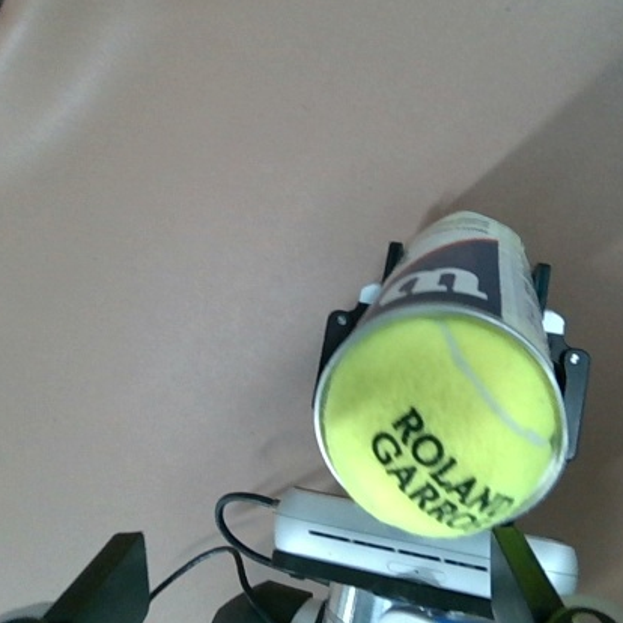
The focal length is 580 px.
Question: How much space is there between your fingertips and the yellow tennis ball near (446, 417)? Tell me briefly.
Answer: I'd put it at 0.054 metres.

Question: How much does the wrist need to advance for the fingertips to be even with the tennis ball can near (461, 273)? Tell me briefly.
Answer: 0.013 metres in the pointing direction.

Question: If I wanted my jaws lined up with the tennis ball can near (461, 273), how far would I slide sideways? Tell me briefly.
Answer: Maybe 0.041 metres right.

